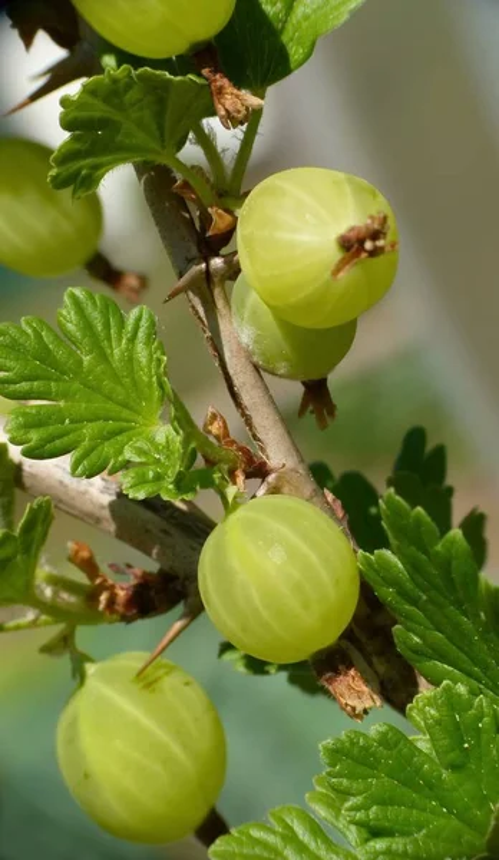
Prompt: Looking at this photo, what's the depth of the ripe gooseberry near (142, 750)?
[1] 56 mm
[2] 246 mm
[3] 151 mm
[4] 92 mm
Response: [3] 151 mm

Prompt: How far from the camera would you say point (238, 528) is?
[1] 135 mm
[2] 69 mm
Response: [1] 135 mm

Prompt: Find the depth of the plant stem near (264, 416).
[1] 91 mm
[2] 144 mm
Response: [2] 144 mm

Prompt: How far into the scene is the green leaf near (125, 123), counting from the camera?
[1] 138 mm
[2] 304 mm
Response: [1] 138 mm

Prompt: How far away from the viewer does point (220, 612) sit?
[1] 96 mm
[2] 136 mm
[3] 193 mm
Response: [2] 136 mm

Prompt: what is distance between the plant stem near (264, 416) and the ripe gooseberry near (142, 750)
[1] 20 mm
[2] 35 mm
Response: [2] 35 mm

